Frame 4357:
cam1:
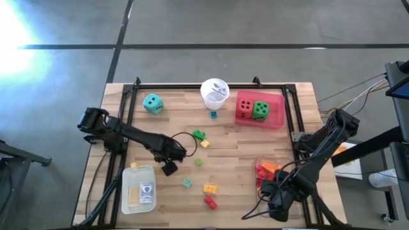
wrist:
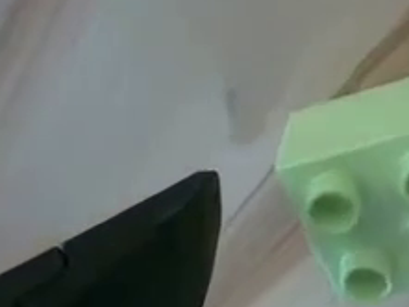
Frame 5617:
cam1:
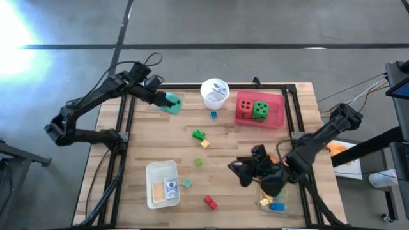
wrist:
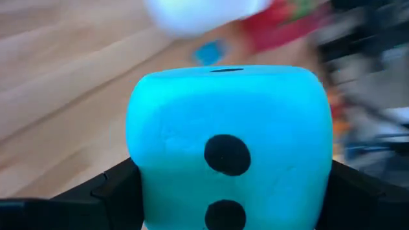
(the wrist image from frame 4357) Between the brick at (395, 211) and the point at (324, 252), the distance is 1.5 cm.
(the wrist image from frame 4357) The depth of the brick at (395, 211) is 9.4 cm.
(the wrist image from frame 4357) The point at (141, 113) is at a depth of 12.1 cm.
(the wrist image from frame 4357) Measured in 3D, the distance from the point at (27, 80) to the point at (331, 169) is 6.3 cm.
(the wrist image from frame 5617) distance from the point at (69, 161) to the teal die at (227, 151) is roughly 22.8 cm
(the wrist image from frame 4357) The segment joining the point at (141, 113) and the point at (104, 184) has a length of 2.0 cm.
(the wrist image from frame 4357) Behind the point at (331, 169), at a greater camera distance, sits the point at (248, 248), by 4.0 cm.
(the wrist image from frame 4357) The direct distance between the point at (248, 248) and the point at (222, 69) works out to 4.2 cm.
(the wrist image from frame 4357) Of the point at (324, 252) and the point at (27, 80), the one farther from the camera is the point at (27, 80).
